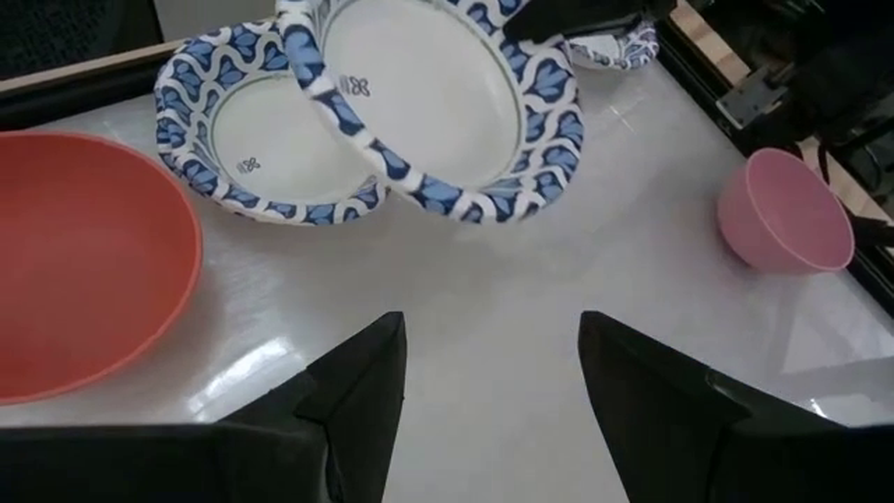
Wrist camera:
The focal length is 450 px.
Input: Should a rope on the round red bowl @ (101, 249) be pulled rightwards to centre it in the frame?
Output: Yes
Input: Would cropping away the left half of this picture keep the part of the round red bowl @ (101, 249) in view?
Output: No
